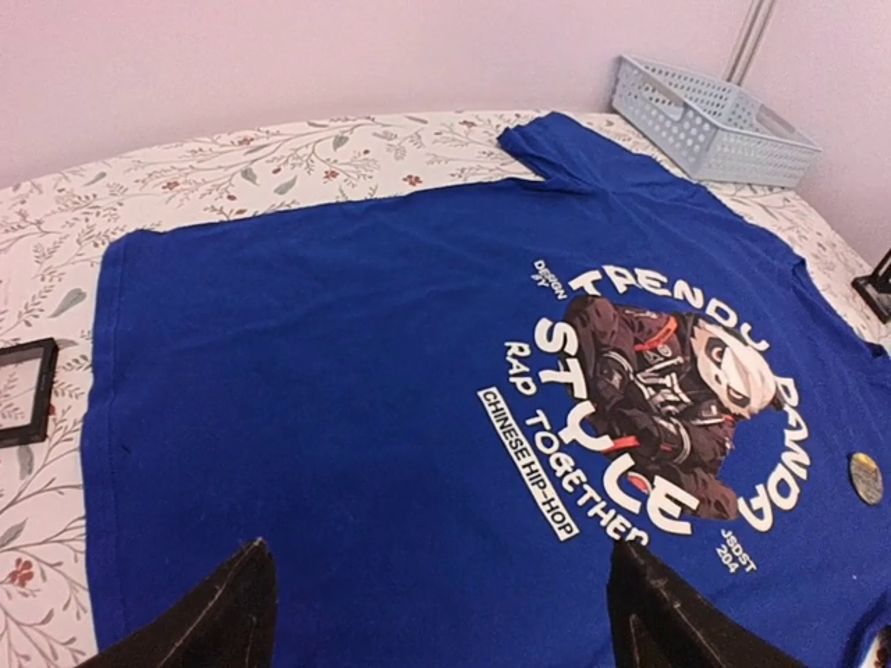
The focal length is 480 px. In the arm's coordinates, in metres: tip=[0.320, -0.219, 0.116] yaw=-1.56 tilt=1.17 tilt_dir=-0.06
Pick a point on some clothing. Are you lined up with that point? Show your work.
Clothing: at (379, 388)
Where the gripper would land if lowered straight down: (401, 618)
Gap right in the picture ≈ -0.017 m
Gap up in the picture ≈ 0.119 m
Picture right, in the arm's axes = (cos(yaw), sin(yaw)) = (cos(-1.56), sin(-1.56)) = (0.011, -1.000)
Picture up, in the arm's axes = (-sin(yaw), cos(yaw)) = (1.000, 0.011)
Move = gap right × picture right + gap up × picture up = -0.017 × (0.011, -1.000) + 0.119 × (1.000, 0.011) = (0.119, 0.018) m
Target = tip + move = (0.320, -0.219) + (0.119, 0.018) = (0.439, -0.201) m
Distance to move = √(0.119² + 0.018²) = 0.120 m
Lined up (within 0.02 m)? 0.120 ≥ 0.02, so no
